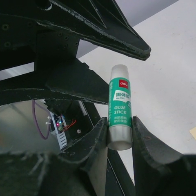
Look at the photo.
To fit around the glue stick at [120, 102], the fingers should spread 1.8 centimetres.
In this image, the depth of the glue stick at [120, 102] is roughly 13.7 centimetres.
